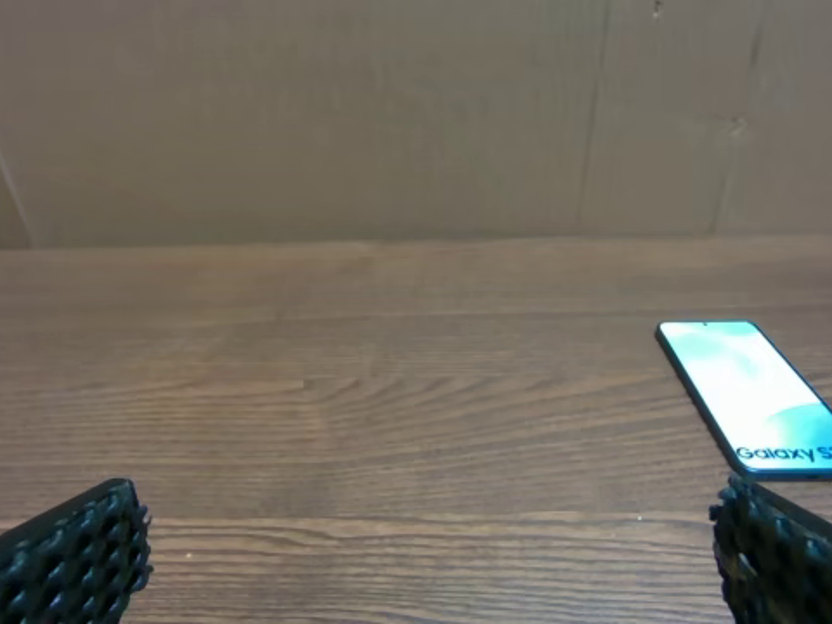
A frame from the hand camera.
<question>Is the phone at pixel 782,434 leftwards compared to the claw?</question>
<answer>nope</answer>
<question>How much does the wrist need to advance for the fingertips to be even with the phone at pixel 782,434?</question>
<answer>7.7 inches</answer>
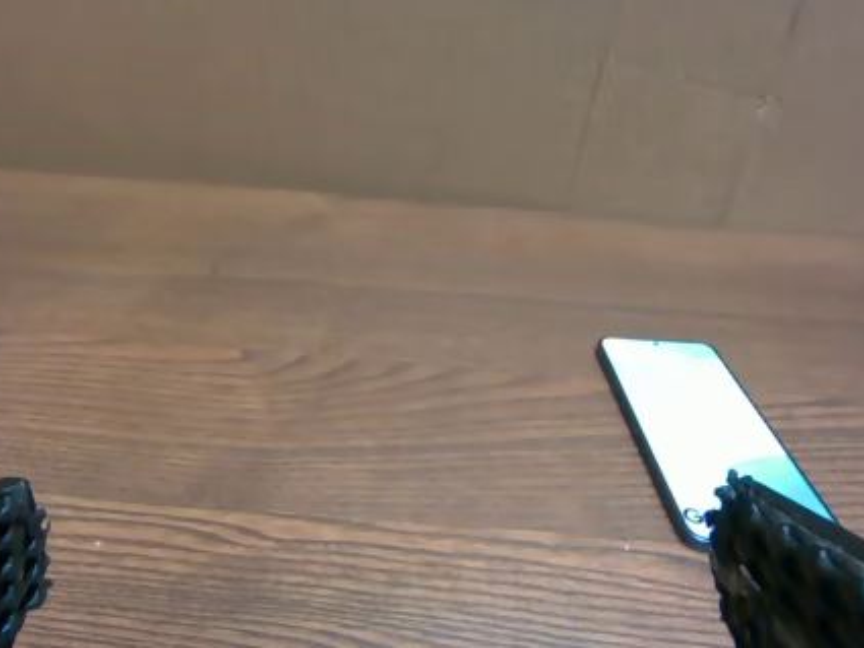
<question>Is the phone at pixel 696,423 leftwards compared to the claw?</question>
<answer>nope</answer>
<question>How much does the wrist need to advance for the fingertips to be even with the phone at pixel 696,423?</question>
<answer>8.6 inches</answer>
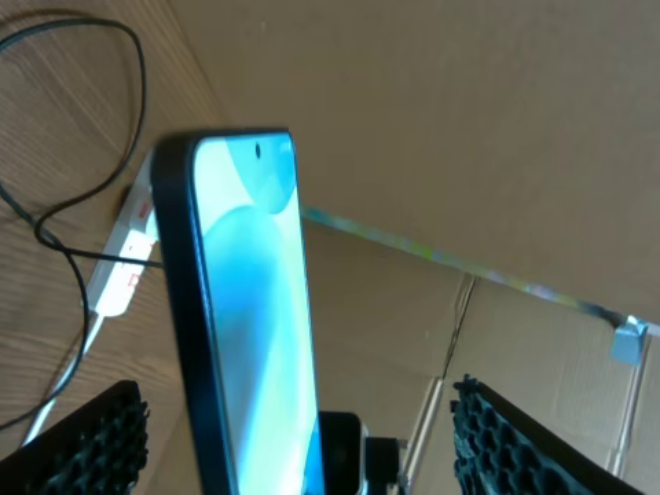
<question>Is the phone at pixel 223,172 leftwards compared to the claw?</question>
<answer>yep</answer>
<question>How much does the wrist need to advance for the fingertips to be even with the phone at pixel 223,172?</question>
<answer>0.3 inches</answer>
